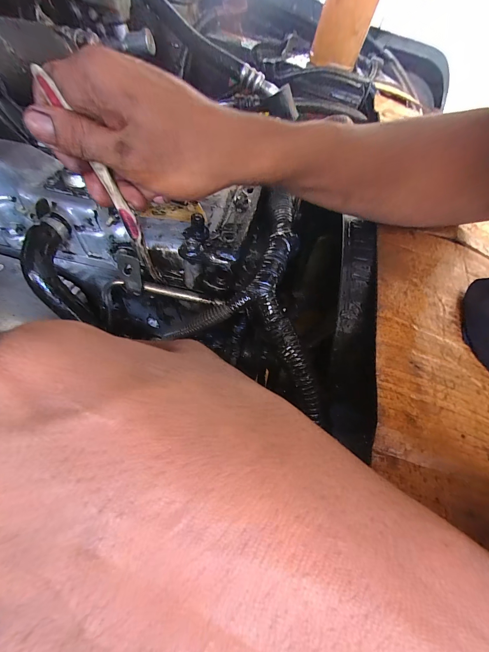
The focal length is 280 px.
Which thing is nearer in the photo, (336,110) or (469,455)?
(469,455)

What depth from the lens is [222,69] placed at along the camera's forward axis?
1.422ft

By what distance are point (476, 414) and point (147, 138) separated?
0.863 feet

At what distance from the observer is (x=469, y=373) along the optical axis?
0.641ft

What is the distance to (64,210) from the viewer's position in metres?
0.243

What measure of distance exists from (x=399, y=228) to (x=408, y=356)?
152 millimetres

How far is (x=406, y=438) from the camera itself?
156 millimetres

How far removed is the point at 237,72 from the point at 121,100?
0.364 metres

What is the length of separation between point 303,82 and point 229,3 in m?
0.238

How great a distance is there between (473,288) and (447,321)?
0.058m

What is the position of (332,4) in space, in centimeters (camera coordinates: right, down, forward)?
(14.1, -51.7, 44.8)

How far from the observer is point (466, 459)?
0.153 metres

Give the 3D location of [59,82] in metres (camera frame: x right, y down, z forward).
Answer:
(-0.108, -0.143, 0.163)

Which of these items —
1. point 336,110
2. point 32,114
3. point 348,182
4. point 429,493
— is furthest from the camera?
point 336,110

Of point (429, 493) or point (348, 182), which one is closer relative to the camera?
point (429, 493)

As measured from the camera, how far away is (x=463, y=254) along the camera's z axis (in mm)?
276

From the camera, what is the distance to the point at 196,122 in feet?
0.553

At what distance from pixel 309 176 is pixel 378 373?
0.498ft

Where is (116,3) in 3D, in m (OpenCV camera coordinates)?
(-0.232, -0.584, 0.504)

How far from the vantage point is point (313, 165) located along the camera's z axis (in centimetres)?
20.4

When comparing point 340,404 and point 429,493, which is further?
point 340,404

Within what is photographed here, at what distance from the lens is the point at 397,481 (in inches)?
5.71

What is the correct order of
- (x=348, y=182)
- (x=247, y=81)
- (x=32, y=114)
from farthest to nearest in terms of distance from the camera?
(x=247, y=81)
(x=348, y=182)
(x=32, y=114)
